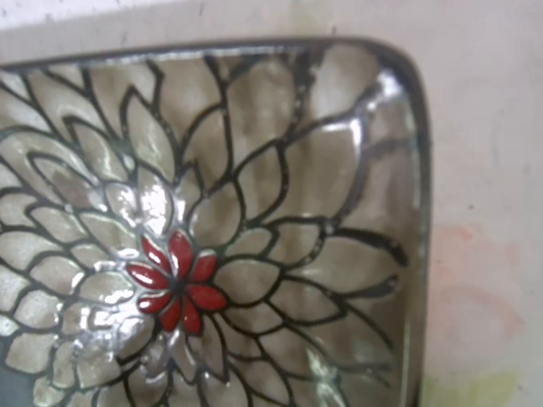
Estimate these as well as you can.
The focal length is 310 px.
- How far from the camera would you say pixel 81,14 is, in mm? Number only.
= 83
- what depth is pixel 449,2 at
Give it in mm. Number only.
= 81
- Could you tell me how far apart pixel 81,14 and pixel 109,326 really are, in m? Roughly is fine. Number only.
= 0.08
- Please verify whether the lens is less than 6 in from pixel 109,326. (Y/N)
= Y
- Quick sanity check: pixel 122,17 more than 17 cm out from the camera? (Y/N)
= N
